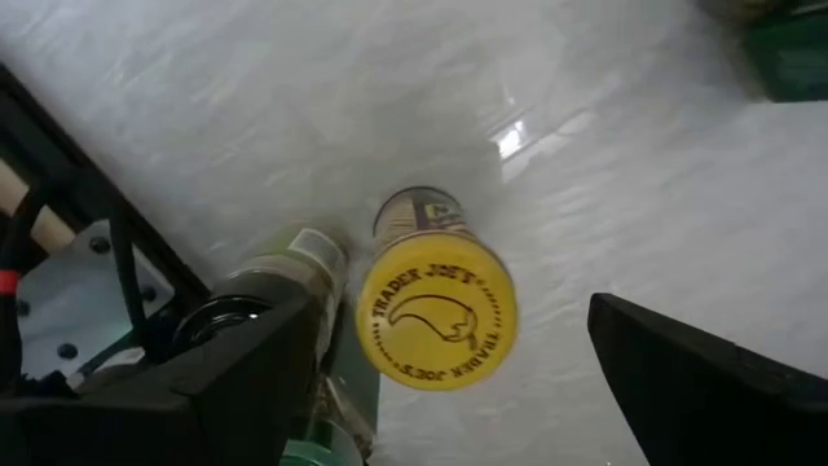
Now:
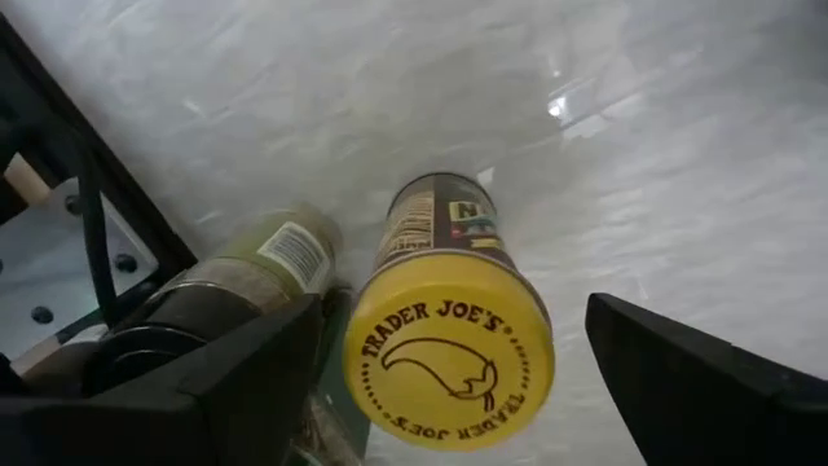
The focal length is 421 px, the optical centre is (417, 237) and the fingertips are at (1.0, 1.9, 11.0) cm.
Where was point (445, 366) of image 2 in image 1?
[436, 316]
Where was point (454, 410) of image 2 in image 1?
[447, 353]
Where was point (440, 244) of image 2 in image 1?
[422, 228]
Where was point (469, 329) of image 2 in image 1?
[451, 284]
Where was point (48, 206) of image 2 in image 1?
[73, 250]
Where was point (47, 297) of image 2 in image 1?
[70, 335]
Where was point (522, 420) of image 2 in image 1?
[500, 353]
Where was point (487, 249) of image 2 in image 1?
[458, 230]
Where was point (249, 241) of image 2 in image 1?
[275, 244]
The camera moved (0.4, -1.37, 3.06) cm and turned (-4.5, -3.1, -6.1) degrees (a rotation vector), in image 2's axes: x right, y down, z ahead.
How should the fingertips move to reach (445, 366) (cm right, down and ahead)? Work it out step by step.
Same point in image 1: (436, 316)
Lens distortion: small
Without the rotation = (436, 316) rotated by (4.5, 3.1, 6.1) degrees = (452, 285)
Parallax in y = 285 - 366 = -81 px
Pixels from centre = 285 - 237 = 48 px
Depth = (focal length * move down - pixels from centre * move ahead) / parallax = (421 * (-1.37) - 48 * 3.06) / (-81) = (-576.77 - 146.88) / (-81) = -723.65 / (-81) = 8.9 cm
Right of the camera = (x - centre x) * depth / focal length = (445 - 417) * 8.9 / 421 = 0.6 cm
Down from the camera = (y - centre y) * depth / focal length = (366 - 237) * 8.9 / 421 = 2.7 cm
From the fingertips = (right, down, depth) - fingertips = (0.6, 2.7, 8.9) - (1.0, 1.9, 11.0) = (-0.4, 0.8, -2.1) cm
If I closed now, would that point be between the fingertips? yes
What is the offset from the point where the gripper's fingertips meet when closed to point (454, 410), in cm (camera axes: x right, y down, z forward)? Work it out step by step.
Same point in image 1: (447, 353)
Lens distortion: small
Without the rotation = (447, 353) rotated by (4.5, 3.1, 6.1) degrees = (459, 322)
Parallax in y = 322 - 410 = -88 px
Pixels from centre = 322 - 237 = 85 px
Depth = (focal length * move down - pixels from centre * move ahead) / parallax = (421 * (-1.37) - 85 * 3.06) / (-88) = (-576.77 - 260.1) / (-88) = -836.87 / (-88) = 9.5 cm
Right of the camera = (x - centre x) * depth / focal length = (454 - 417) * 9.5 / 421 = 0.8 cm
Down from the camera = (y - centre y) * depth / focal length = (410 - 237) * 9.5 / 421 = 3.9 cm
From the fingertips = (right, down, depth) - fingertips = (0.8, 3.9, 9.5) - (1.0, 1.9, 11.0) = (-0.2, 2.0, -1.5) cm
If I closed now, would that point be between the fingertips? maybe
